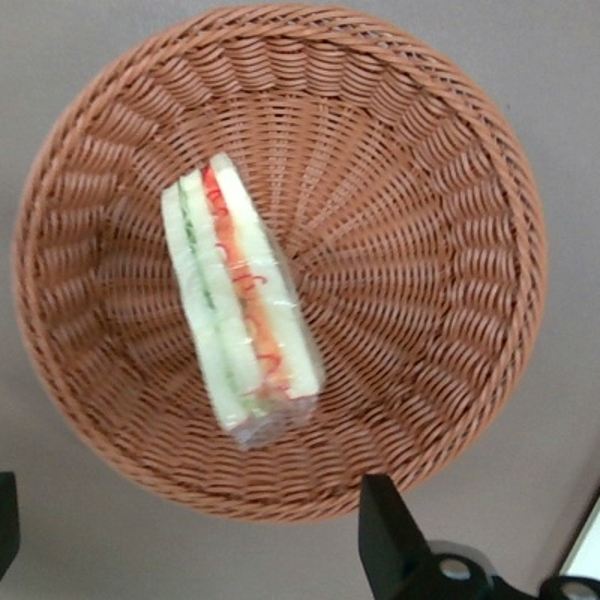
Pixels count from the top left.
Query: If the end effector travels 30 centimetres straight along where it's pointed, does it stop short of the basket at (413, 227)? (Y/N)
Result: N
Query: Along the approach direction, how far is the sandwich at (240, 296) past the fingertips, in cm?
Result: Around 12.3 centimetres to go.
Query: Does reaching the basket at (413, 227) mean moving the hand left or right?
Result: The answer is right.
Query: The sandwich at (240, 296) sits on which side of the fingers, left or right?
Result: Right, that's it.
